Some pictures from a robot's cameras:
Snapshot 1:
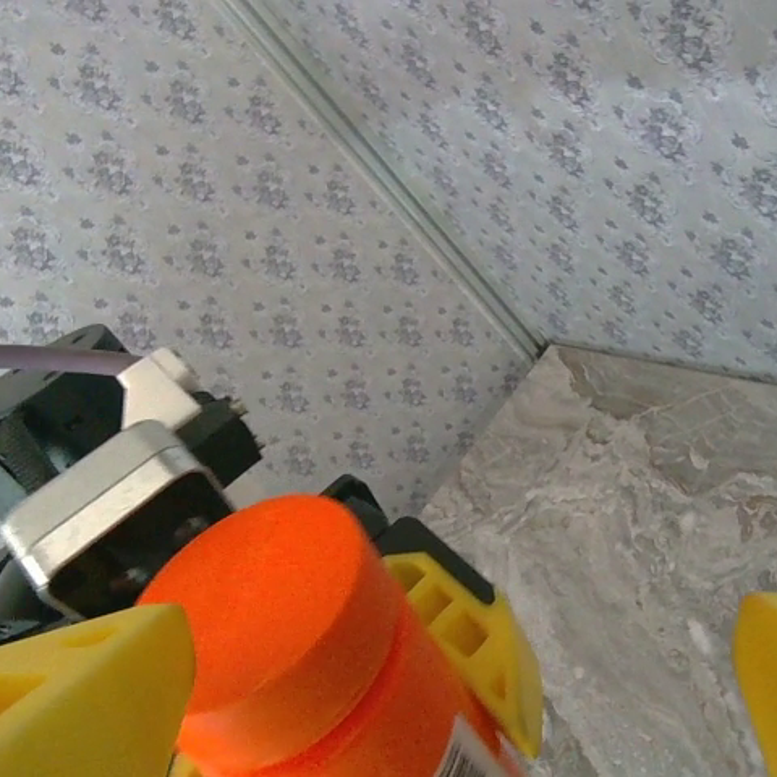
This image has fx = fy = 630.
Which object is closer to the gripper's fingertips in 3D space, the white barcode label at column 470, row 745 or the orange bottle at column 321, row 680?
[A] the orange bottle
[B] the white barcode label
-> [A]
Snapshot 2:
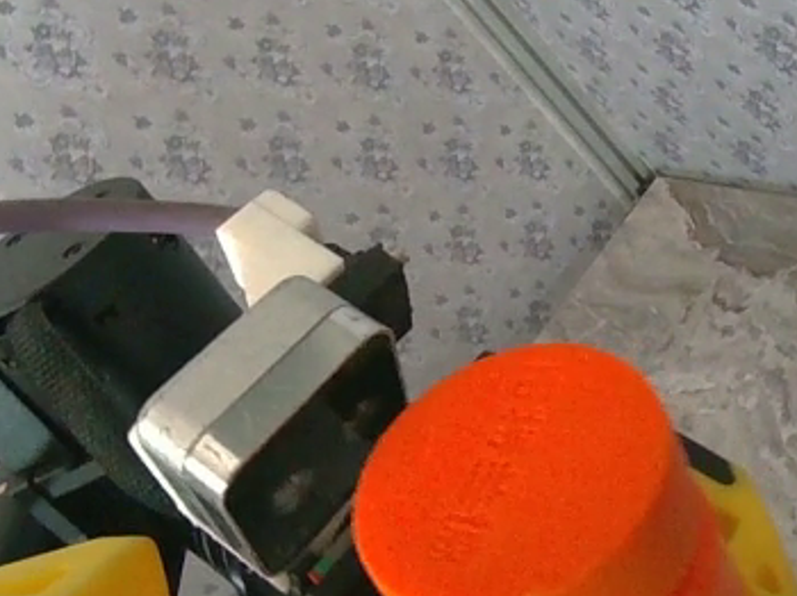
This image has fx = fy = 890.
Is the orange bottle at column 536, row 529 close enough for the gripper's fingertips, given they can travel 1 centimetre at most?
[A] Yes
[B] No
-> [B]
